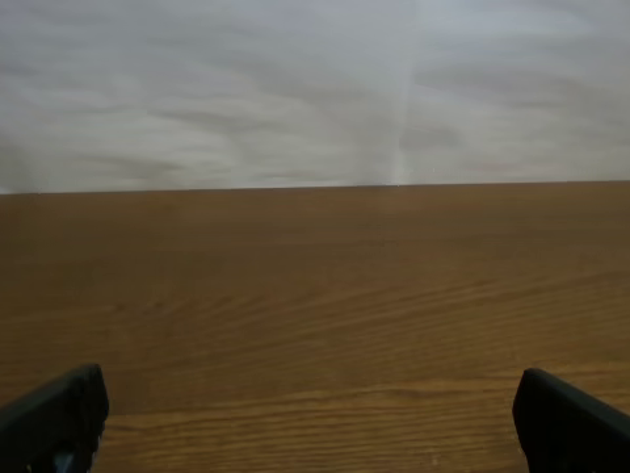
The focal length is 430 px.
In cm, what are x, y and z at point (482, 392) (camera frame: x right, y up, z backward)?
(12.9, -12.0, -32.8)

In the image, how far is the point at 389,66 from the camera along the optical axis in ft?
1.93

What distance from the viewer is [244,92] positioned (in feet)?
1.87

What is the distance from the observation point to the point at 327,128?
0.62m

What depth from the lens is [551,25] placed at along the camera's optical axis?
598mm

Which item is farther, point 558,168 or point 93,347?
point 558,168

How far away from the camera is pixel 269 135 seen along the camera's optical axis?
1.994 ft

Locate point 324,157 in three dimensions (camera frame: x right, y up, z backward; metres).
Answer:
(0.015, 0.119, -0.639)

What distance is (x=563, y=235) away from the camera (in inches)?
22.36

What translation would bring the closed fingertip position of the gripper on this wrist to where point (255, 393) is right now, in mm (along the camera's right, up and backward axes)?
(-42, -80, -217)

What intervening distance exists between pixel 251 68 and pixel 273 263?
267 millimetres

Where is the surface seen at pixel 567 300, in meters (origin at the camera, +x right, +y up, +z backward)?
(0.260, -0.066, -0.441)

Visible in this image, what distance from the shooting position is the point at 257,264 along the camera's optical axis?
18.30 inches

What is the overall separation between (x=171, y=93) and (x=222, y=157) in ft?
0.35

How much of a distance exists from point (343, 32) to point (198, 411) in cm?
48.2

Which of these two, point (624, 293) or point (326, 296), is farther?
point (624, 293)

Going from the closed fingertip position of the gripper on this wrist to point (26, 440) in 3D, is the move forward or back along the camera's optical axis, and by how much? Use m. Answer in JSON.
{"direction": "back", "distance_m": 0.025}

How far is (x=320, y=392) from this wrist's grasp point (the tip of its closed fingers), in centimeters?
23.6

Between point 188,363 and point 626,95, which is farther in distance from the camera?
point 626,95

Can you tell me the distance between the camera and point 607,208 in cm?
65.8

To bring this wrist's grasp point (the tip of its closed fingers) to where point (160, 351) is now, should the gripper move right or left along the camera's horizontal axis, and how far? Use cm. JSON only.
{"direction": "left", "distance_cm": 12.4}

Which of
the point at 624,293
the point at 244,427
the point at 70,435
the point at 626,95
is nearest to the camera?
the point at 70,435

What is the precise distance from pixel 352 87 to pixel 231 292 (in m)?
0.34

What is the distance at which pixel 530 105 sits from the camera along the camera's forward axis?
65.7cm

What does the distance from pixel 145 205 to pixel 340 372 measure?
1.234ft

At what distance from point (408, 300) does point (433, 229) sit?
167 millimetres

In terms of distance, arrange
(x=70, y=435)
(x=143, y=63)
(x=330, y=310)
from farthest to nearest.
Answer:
(x=143, y=63), (x=330, y=310), (x=70, y=435)
